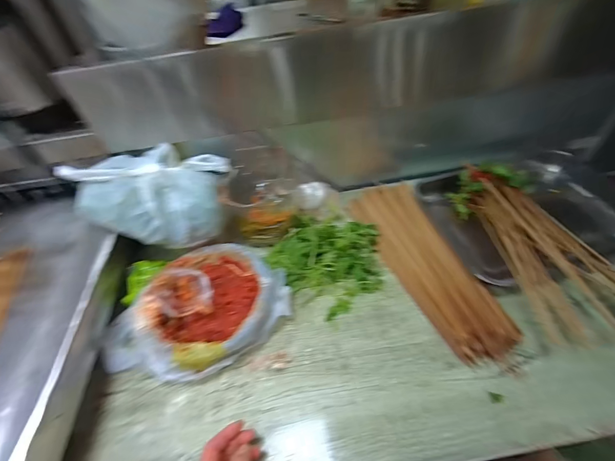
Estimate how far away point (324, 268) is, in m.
0.566
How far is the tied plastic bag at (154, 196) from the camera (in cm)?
55.0
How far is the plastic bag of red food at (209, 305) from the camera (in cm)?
50.9
